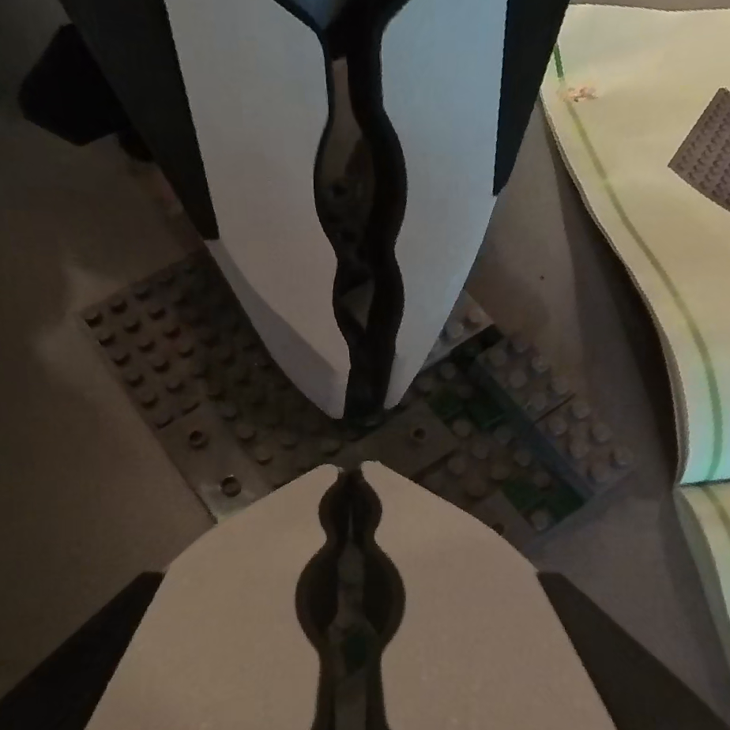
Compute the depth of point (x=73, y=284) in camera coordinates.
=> Its depth is about 19.7 centimetres.
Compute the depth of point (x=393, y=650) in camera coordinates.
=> Its depth is about 7.6 centimetres.
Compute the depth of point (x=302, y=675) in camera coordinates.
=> Its depth is about 7.1 centimetres.
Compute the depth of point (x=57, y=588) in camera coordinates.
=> Its depth is about 14.7 centimetres.
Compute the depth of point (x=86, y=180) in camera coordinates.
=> Its depth is about 21.9 centimetres.
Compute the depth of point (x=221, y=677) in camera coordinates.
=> Its depth is about 7.1 centimetres.
